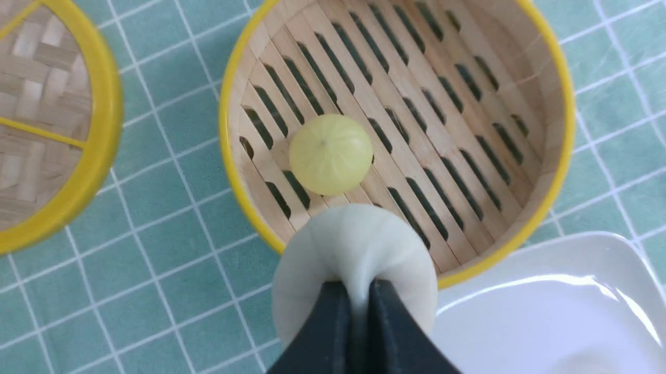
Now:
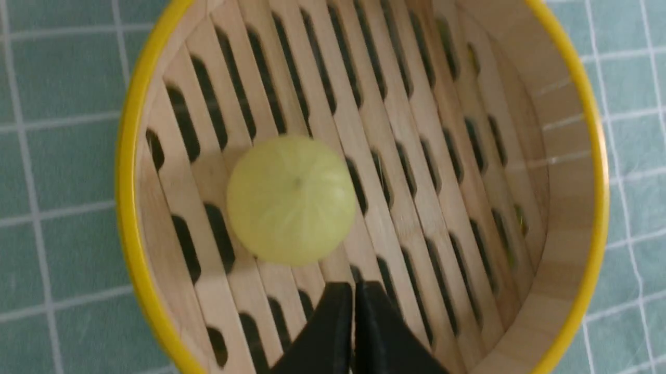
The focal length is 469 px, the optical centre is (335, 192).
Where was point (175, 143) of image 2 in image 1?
[258, 141]
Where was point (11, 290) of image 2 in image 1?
[192, 252]
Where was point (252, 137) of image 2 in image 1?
[302, 124]
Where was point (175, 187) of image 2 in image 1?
[263, 168]
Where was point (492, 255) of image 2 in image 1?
[500, 159]
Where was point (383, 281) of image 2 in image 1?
[414, 194]
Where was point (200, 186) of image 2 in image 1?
[277, 162]
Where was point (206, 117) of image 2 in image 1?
[272, 119]
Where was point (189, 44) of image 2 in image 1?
[251, 80]
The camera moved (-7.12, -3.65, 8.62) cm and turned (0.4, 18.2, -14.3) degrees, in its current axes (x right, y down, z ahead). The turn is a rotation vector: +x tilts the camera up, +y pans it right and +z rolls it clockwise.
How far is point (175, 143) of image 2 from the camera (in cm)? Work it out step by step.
Match in image 1: (258, 141)
Lens distortion: small
With the camera's turn undone = (258, 141) rotated by (-0.4, -18.2, 14.3) degrees = (110, 100)
Disparity in x = 110 - 175 = -65 px
Pixels from centre = 110 - 335 = -225 px
Depth = (focal length · move right - pixels from centre · move ahead) / disparity = (469 · (-7.12) - (-225) · 8.62) / (-65) = (-3339.28 - (-1939.5)) / (-65) = -1399.78 / (-65) = 21.5 cm
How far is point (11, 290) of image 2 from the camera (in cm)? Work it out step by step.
Match in image 1: (192, 252)
Lens distortion: small
With the camera's turn undone = (192, 252) rotated by (-0.4, -18.2, 14.3) degrees = (-8, 202)
Disparity in y = 202 - 290 = -88 px
Pixels from centre = 202 - 192 = 10 px
Depth = (focal length · move down - pixels from centre · move ahead) / disparity = (469 · (-3.65) - 10 · 8.62) / (-88) = (-1711.85 - 86.2) / (-88) = -1798.05 / (-88) = 20.4 cm
